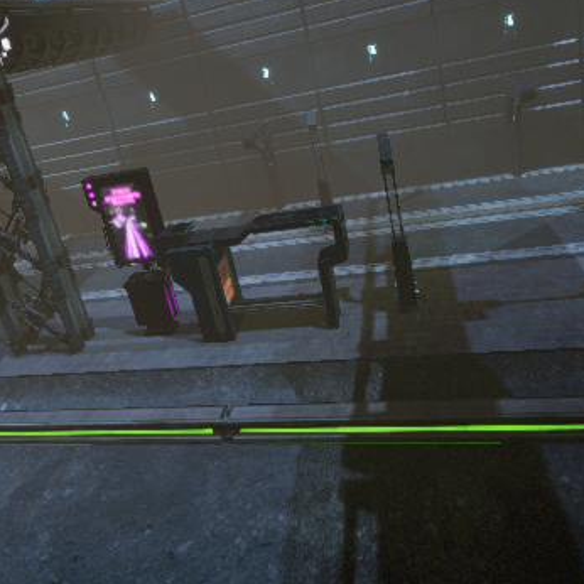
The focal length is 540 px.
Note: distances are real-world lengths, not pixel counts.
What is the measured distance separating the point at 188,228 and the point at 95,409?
20.6 feet

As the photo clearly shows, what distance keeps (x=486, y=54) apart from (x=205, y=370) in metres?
19.8

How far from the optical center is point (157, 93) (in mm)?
27984

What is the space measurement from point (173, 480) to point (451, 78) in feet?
69.9

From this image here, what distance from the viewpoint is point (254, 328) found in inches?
745

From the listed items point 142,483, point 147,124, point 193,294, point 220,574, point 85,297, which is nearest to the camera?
point 220,574

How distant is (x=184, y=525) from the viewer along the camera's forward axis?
13.8 metres

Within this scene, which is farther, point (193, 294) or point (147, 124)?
point (147, 124)

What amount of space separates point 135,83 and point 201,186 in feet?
22.6

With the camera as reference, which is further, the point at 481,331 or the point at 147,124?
the point at 147,124

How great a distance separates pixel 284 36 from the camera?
25.4 meters

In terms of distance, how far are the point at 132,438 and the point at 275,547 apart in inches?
227

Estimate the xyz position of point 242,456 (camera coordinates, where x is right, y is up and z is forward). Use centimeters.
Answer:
(-142, -423, 1545)

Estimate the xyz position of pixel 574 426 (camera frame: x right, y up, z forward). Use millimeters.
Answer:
(6502, -2929, 14122)

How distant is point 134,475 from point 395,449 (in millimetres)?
6998

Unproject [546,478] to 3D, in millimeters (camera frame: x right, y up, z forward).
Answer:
(5434, -3860, 13333)

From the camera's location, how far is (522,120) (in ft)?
85.3

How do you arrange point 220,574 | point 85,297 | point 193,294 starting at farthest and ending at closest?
point 85,297 → point 193,294 → point 220,574

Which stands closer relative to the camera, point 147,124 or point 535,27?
point 535,27

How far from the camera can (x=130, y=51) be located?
26844 mm

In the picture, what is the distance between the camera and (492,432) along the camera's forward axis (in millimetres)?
14415

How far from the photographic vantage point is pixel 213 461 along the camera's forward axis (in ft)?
50.7

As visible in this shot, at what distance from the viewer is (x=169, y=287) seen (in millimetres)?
19118
